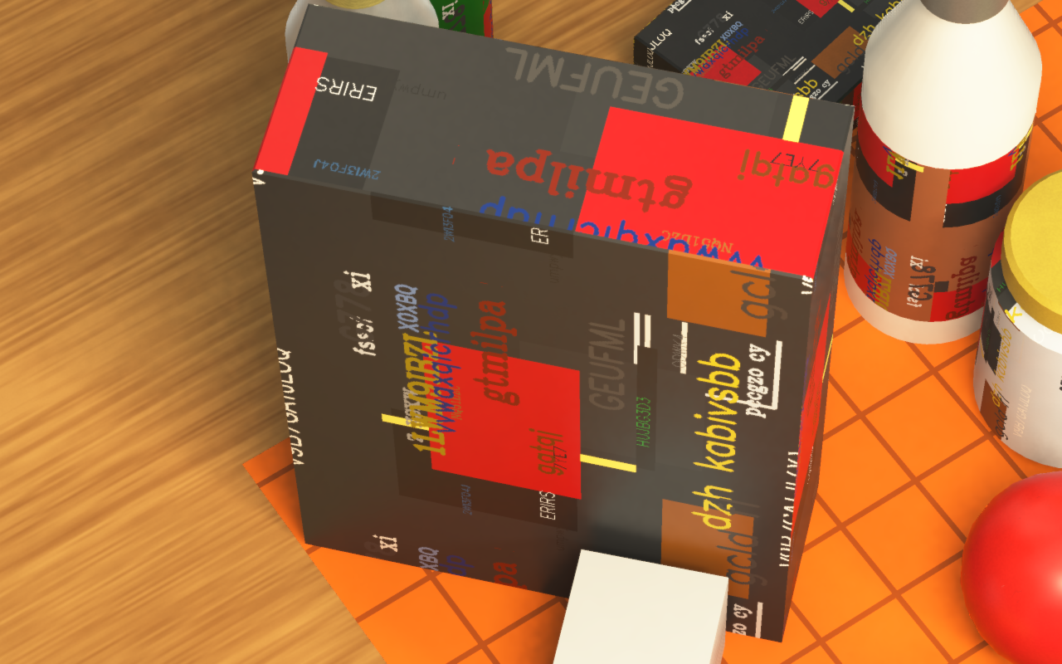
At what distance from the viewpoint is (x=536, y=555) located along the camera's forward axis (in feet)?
4.145

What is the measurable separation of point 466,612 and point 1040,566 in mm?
195

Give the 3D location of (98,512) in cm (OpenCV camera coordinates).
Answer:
(-14.7, 6.1, 130.5)

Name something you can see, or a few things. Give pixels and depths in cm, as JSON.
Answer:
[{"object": "box", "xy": [550, 307], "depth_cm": 112.7}]

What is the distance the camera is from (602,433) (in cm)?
118.3

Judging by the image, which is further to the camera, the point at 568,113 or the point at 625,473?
the point at 625,473

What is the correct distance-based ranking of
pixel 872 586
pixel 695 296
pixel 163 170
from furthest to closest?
pixel 163 170, pixel 872 586, pixel 695 296

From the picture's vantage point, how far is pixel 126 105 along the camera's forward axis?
4.568 feet

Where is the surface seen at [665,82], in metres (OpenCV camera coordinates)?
(0.039, -0.072, 1.116)

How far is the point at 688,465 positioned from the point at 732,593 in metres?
0.080

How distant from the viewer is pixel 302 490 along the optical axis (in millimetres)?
1264

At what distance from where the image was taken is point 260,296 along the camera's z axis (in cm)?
134.9

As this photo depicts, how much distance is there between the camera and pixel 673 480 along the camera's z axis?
3.929ft

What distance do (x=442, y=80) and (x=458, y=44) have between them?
0.013 m

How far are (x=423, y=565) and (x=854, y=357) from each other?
0.169 meters

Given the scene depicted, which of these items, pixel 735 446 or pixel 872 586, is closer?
pixel 735 446

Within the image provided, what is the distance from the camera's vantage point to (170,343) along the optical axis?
1340mm

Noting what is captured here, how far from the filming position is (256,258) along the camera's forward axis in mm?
1357
